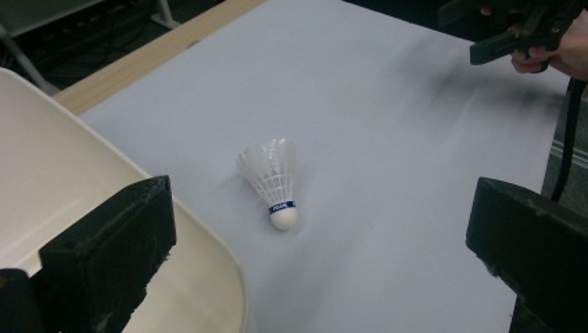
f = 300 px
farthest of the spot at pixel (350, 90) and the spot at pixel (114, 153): spot at pixel (350, 90)
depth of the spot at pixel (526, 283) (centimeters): 7.0
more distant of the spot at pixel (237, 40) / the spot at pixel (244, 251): spot at pixel (237, 40)
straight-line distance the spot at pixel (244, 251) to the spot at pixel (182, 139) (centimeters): 16.6
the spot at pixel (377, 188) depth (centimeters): 31.9
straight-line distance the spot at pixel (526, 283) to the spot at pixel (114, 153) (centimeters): 17.5
